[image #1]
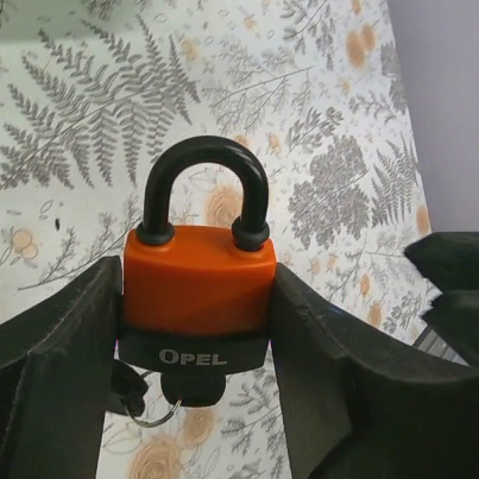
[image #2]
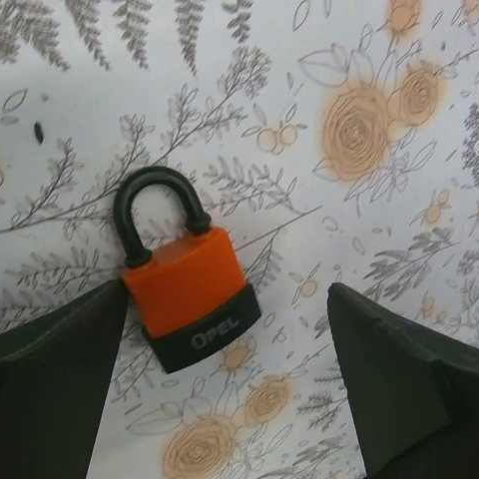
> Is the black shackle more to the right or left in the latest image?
Left
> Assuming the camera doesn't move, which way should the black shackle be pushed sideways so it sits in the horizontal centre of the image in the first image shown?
Right
